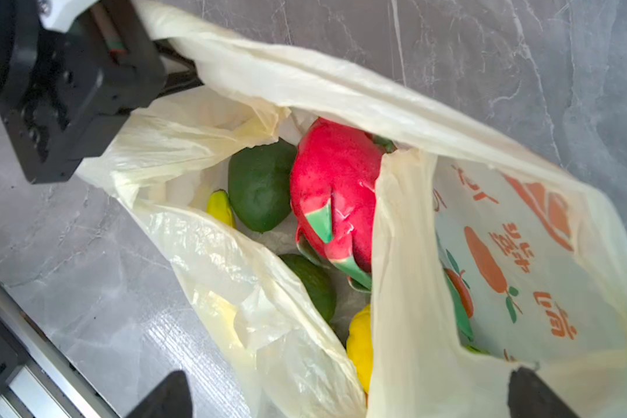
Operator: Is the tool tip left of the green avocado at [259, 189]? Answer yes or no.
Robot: no
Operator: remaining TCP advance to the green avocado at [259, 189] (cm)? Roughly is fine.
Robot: about 23 centimeters
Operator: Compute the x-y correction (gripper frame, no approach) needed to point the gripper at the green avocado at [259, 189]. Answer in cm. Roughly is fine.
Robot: 8 centimeters to the left, 8 centimeters down
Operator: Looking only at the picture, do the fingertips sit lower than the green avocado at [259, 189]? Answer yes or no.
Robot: yes
